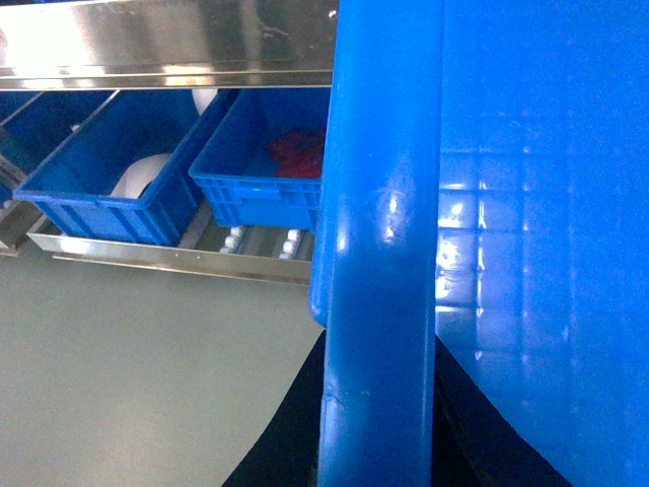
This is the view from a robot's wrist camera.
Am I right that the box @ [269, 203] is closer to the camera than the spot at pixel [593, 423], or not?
No
